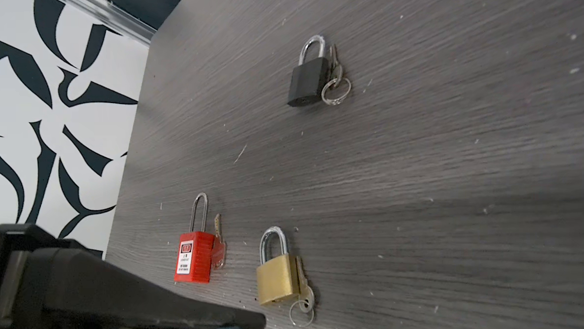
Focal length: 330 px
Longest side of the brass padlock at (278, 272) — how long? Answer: About 53 millimetres.
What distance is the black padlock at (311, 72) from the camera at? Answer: About 251 millimetres.
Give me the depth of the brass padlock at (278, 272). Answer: About 231 millimetres.
